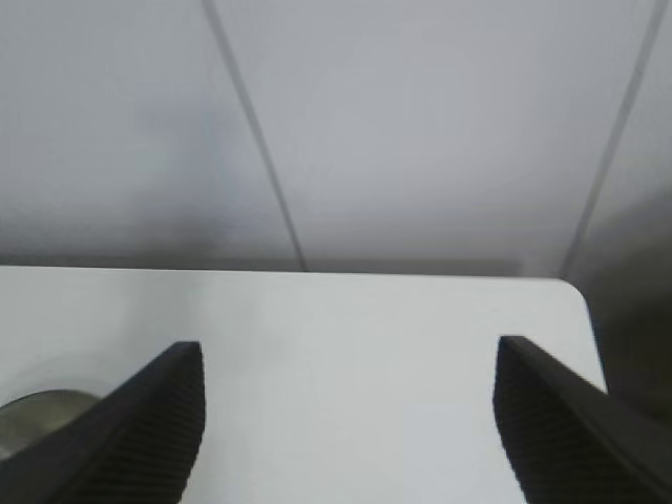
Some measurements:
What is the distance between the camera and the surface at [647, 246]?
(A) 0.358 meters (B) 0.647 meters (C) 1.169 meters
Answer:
(B) 0.647 meters
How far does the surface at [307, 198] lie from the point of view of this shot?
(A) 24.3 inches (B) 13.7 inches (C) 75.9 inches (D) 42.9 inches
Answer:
(A) 24.3 inches
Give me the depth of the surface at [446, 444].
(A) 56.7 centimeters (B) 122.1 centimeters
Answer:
(A) 56.7 centimeters
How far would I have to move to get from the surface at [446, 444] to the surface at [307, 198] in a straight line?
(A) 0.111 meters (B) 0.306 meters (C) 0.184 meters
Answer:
(B) 0.306 meters
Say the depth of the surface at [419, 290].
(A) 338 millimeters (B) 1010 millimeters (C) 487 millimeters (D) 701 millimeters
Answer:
(D) 701 millimeters
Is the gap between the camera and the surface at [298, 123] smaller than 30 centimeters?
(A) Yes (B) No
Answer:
(B) No
